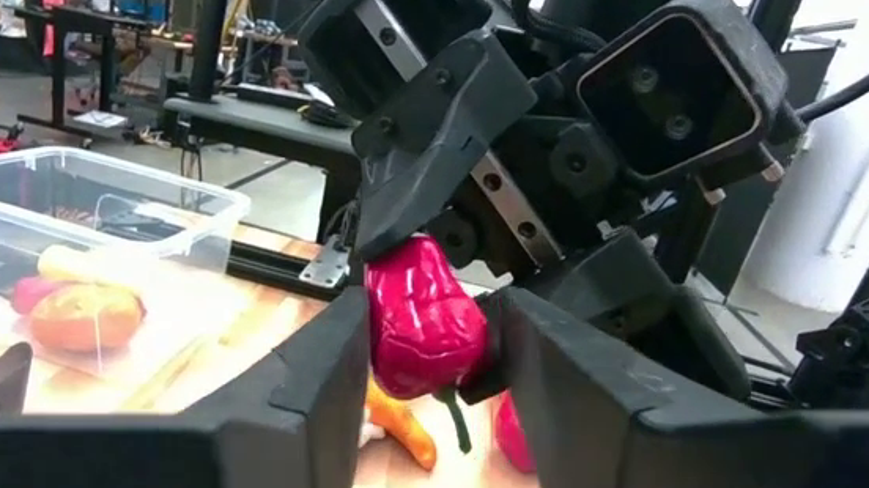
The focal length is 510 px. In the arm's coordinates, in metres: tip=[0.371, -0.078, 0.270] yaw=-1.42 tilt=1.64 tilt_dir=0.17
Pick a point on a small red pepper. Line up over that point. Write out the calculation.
Small red pepper: at (428, 323)
Spot straight below the gripper: (437, 307)
Offset right in the picture: about -0.004 m
Offset up in the picture: about -0.013 m
Picture right, in the arm's axes = (cos(yaw), sin(yaw)) = (cos(-1.42), sin(-1.42)) = (0.150, -0.989)
Picture up, in the arm's axes = (-sin(yaw), cos(yaw)) = (0.989, 0.150)
Move = offset right * picture right + offset up * picture up = -0.004 * (0.150, -0.989) + (-0.013) * (0.989, 0.150) = (-0.013, 0.002) m
Target = tip + move = (0.371, -0.078) + (-0.013, 0.002) = (0.358, -0.076) m
Length of the move = sqrt((-0.013)^2 + 0.002^2) = 0.013 m
Lined up before moving (within 0.02 m)? 0.013 < 0.02, so yes
